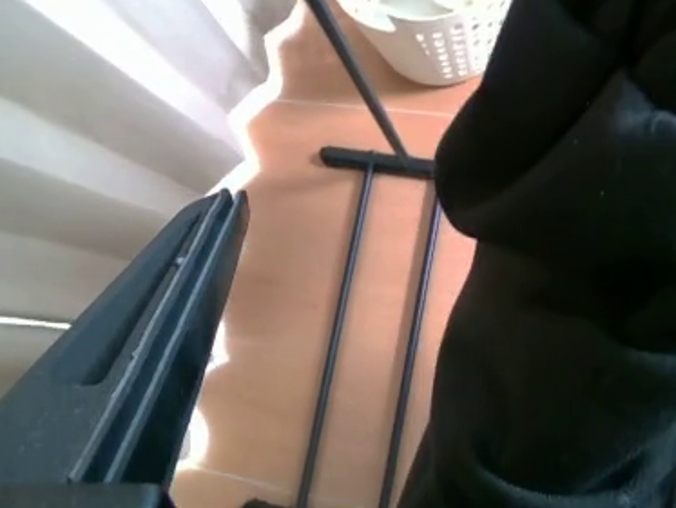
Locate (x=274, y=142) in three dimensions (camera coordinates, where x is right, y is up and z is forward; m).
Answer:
(-0.148, 0.268, 1.448)

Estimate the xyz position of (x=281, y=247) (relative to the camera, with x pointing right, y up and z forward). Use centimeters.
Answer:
(-12.4, 1.5, 138.7)

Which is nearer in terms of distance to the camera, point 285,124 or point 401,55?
point 401,55

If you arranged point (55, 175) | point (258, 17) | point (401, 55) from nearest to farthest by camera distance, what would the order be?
point (55, 175), point (401, 55), point (258, 17)

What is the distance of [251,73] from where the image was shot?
56.49 inches

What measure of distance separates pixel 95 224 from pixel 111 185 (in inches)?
2.75

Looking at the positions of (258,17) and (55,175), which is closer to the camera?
(55,175)

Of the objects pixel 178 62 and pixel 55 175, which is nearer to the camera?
pixel 55 175

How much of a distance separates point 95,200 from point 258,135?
21.00 inches

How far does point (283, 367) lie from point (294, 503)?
0.909 ft

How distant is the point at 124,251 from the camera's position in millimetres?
1144

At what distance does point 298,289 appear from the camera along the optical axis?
1.35 m

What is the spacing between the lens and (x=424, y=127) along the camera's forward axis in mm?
1325

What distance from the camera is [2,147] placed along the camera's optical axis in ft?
2.78

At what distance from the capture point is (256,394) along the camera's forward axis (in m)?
1.34

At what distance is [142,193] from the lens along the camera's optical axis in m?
1.14

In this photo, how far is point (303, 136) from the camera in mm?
1427

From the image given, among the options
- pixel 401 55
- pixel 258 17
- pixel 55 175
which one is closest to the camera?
pixel 55 175

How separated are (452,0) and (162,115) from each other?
61.4cm

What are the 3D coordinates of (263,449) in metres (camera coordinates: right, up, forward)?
(-0.153, -0.414, 1.306)

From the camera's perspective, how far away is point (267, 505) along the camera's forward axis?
1.27 meters

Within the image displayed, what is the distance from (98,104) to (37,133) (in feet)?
0.43

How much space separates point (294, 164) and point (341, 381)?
51.5cm
